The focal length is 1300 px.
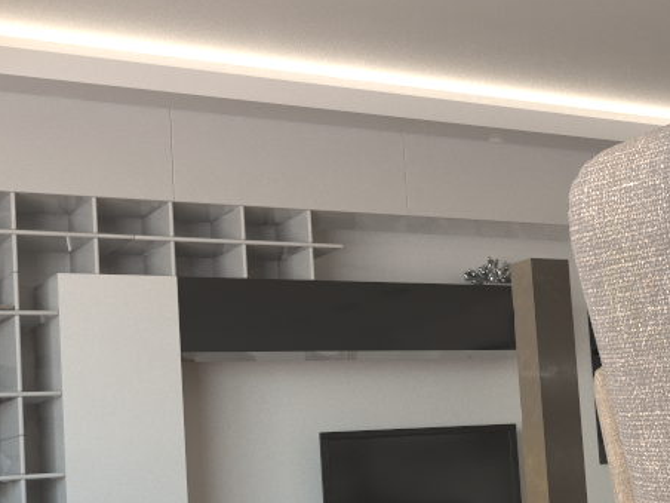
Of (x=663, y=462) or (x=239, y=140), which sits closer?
(x=663, y=462)

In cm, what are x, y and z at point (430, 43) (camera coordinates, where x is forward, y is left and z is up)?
(561, -41, 88)

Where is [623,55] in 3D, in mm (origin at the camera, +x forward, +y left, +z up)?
(5843, -1299, 884)

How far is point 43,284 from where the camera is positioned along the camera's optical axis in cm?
558

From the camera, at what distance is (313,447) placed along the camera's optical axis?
616cm

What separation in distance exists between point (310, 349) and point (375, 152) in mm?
1006

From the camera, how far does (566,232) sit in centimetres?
679

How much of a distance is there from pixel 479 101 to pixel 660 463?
5.99 metres

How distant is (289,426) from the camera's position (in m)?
6.13

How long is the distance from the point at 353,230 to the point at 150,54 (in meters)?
1.39

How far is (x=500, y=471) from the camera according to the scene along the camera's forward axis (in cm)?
644

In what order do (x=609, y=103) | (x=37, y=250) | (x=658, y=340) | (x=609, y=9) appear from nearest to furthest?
1. (x=658, y=340)
2. (x=609, y=9)
3. (x=37, y=250)
4. (x=609, y=103)

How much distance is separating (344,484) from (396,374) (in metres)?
0.66

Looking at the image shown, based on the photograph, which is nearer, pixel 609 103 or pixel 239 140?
pixel 239 140

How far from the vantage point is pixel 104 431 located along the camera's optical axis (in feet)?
17.6

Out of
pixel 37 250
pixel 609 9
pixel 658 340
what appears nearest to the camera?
pixel 658 340

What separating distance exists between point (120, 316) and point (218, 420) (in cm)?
79

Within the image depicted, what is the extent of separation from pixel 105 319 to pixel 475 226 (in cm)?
198

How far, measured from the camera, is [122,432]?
5.38 metres

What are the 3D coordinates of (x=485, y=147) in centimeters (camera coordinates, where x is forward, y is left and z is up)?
(646, -75, 51)

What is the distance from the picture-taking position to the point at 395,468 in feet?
20.3

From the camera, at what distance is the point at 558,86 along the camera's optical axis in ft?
20.6

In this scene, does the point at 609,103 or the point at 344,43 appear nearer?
the point at 344,43
